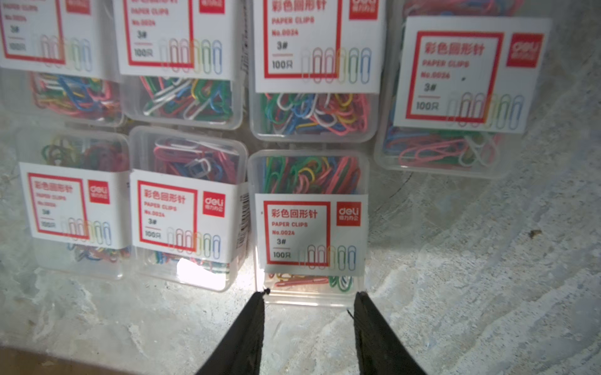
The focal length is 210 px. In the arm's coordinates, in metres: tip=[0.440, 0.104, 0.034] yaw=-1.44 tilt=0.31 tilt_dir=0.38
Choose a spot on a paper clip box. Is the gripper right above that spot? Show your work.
Paper clip box: pixel (313, 227)
Where the gripper would land: (310, 270)
Offset right in the picture ≈ 0.003 m
Offset up in the picture ≈ 0.035 m
Picture right, in the arm's axes = (cos(yaw), sin(yaw)) = (cos(-1.44), sin(-1.44)) = (0.130, -0.991)
Picture up, in the arm's axes = (-sin(yaw), cos(yaw)) = (0.991, 0.130)
Move = offset right × picture right + offset up × picture up = 0.003 × (0.130, -0.991) + 0.035 × (0.991, 0.130) = (0.035, 0.002) m
New position = tip + move = (0.440, 0.104) + (0.035, 0.002) = (0.475, 0.106) m
Length of the move = √(0.035² + 0.002²) = 0.035 m
Lined up (within 0.02 m)? 0.035 ≥ 0.02, so no
